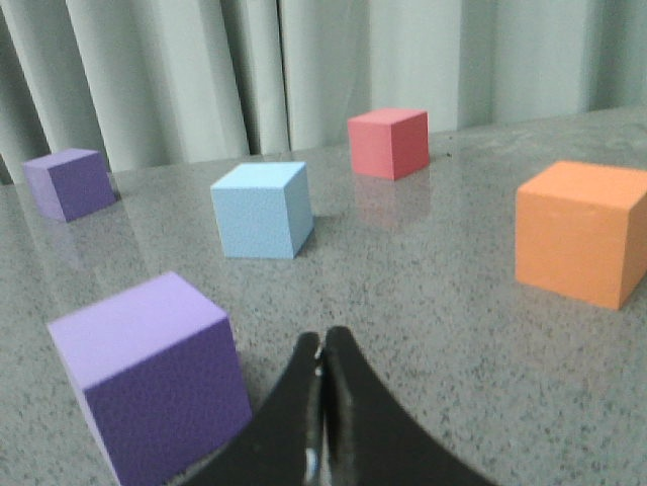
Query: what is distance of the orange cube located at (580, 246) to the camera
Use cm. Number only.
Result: 28.0
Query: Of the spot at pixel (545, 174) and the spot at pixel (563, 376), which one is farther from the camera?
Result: spot at pixel (545, 174)
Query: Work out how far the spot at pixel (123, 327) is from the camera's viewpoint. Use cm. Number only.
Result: 21.6
